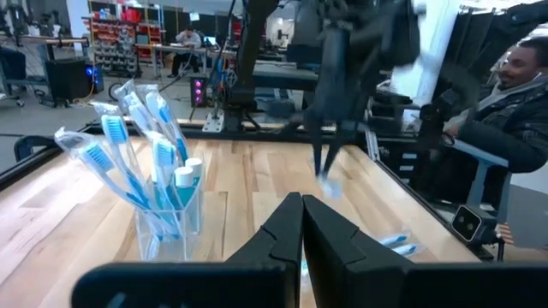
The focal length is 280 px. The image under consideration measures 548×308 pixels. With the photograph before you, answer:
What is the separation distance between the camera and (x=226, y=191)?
541 mm

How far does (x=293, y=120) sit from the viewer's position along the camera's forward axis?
0.428 meters

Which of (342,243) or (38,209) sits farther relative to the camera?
(38,209)

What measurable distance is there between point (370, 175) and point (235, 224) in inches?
13.92

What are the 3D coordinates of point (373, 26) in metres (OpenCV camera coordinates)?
(0.116, -0.155, 0.329)

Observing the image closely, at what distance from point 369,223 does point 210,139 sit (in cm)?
48.6

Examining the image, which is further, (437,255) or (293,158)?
(293,158)

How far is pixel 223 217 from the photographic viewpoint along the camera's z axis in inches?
18.39

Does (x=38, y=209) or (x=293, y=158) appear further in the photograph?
(x=293, y=158)

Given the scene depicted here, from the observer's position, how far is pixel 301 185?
58.6cm

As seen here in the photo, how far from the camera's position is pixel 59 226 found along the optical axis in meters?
0.414

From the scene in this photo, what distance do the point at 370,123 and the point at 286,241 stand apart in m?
0.823

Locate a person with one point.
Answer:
(514, 94)

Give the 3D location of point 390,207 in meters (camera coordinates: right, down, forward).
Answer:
(0.221, 0.098, 0.534)

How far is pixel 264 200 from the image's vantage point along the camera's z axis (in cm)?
52.0

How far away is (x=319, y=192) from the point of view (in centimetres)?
56.9

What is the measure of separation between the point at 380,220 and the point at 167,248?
0.354 meters

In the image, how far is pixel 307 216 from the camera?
87 millimetres
